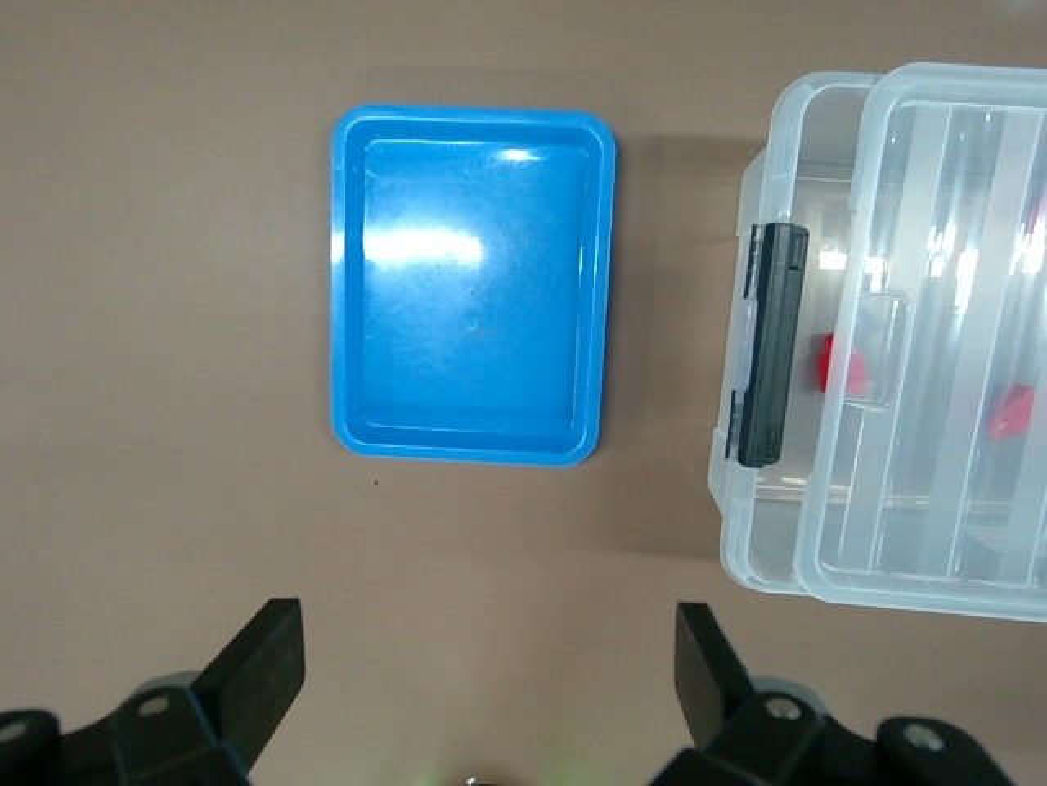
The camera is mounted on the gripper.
Input: What is the 3D position of the lid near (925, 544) relative to the camera, given as x, y, z in inches with axes x forward, y left, z up?
Output: (19.7, -12.4, -4.5)
